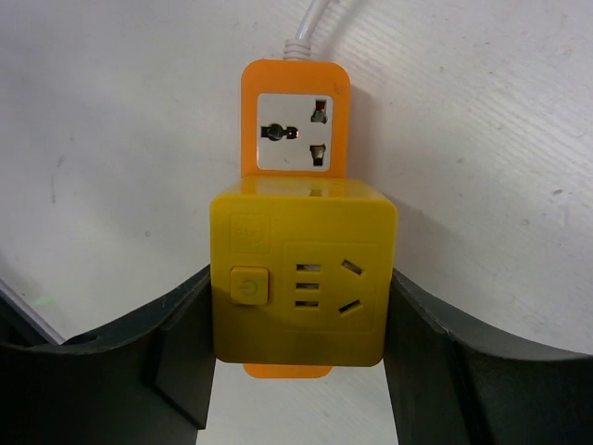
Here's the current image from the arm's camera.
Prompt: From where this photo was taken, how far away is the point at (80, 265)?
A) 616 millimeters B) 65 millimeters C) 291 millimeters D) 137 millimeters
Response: C

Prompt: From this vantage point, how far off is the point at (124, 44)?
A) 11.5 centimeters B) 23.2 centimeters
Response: B

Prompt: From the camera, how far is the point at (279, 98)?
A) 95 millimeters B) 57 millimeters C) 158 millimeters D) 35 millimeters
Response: C

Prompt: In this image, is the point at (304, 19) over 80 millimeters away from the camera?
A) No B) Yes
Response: B

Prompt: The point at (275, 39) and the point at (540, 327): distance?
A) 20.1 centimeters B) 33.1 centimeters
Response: A

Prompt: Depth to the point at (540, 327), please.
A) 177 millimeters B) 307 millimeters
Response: A

